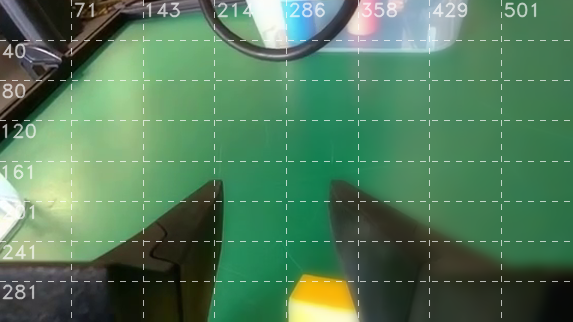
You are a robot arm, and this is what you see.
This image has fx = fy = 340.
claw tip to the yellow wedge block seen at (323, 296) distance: 3 in
